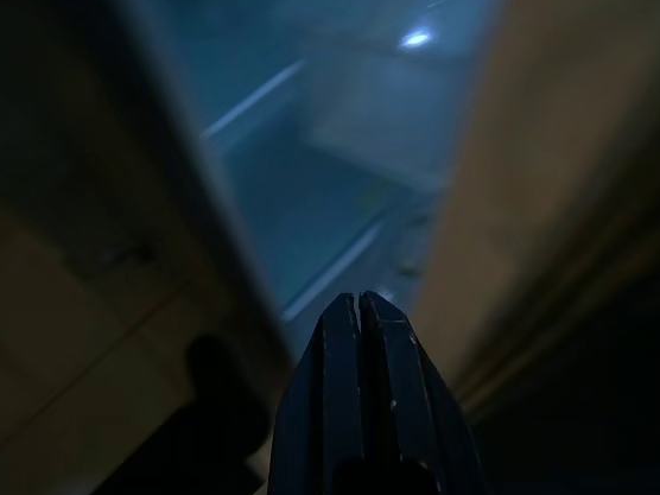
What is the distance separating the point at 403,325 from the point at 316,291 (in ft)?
1.79

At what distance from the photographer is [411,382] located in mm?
76

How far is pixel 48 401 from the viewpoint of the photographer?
33.80 inches

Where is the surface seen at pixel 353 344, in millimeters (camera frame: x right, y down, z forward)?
(4, 17, 87)

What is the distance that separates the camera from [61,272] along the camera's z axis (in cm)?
95.9

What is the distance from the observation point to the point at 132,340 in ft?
2.92

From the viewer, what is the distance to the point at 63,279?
37.51 inches

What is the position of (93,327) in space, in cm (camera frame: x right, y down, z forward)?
(-45.0, 15.1, 90.7)

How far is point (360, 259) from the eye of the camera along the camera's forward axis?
666mm

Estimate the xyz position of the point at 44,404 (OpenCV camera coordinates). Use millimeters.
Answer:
(-516, 284, 857)

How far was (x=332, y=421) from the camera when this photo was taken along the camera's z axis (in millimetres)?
71

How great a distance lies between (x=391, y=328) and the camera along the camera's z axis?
89 millimetres

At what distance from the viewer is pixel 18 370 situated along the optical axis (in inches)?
34.81
